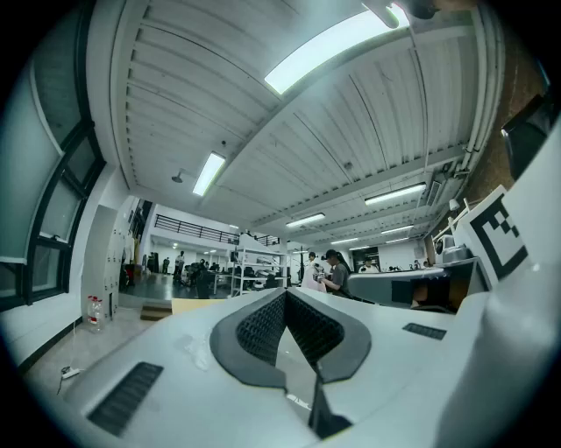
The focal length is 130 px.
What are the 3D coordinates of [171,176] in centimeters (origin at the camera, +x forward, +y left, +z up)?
(206.8, 220.2, 92.7)

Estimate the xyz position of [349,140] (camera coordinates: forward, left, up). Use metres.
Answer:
(1.499, -0.873, 1.111)

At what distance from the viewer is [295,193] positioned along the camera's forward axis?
9.096ft

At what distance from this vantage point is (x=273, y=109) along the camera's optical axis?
117.3 centimetres

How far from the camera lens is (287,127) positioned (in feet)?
4.578

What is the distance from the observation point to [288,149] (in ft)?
5.624

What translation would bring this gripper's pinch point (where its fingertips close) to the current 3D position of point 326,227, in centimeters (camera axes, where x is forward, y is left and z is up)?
(441.5, -148.7, -7.5)

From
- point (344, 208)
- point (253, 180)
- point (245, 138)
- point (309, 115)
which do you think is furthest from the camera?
point (344, 208)

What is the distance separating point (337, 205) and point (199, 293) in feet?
11.150

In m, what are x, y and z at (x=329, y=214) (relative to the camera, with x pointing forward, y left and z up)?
(3.760, -1.324, 0.252)

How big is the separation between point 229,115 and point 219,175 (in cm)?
100.8

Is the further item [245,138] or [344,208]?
[344,208]

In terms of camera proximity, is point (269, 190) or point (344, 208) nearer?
point (269, 190)

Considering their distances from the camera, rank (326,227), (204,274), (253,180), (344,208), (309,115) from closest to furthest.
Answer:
(309,115)
(204,274)
(253,180)
(344,208)
(326,227)

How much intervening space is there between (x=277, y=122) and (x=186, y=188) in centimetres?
246.8

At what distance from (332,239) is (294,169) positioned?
4.109m

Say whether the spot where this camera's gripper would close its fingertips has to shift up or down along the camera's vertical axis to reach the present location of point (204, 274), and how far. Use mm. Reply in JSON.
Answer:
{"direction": "down", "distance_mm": 801}

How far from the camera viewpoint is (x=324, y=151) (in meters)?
1.719

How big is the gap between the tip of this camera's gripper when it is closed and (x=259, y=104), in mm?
1674

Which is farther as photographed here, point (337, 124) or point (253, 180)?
point (253, 180)

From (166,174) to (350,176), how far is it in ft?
11.434

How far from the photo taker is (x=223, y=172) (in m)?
1.897

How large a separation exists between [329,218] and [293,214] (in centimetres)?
133.4

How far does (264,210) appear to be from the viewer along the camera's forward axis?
3.541 meters

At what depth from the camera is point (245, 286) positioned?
3.428 metres

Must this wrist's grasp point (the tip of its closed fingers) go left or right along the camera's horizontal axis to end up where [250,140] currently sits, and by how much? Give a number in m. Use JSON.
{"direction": "left", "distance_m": 0.403}

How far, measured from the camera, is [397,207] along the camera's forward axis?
3.043 meters
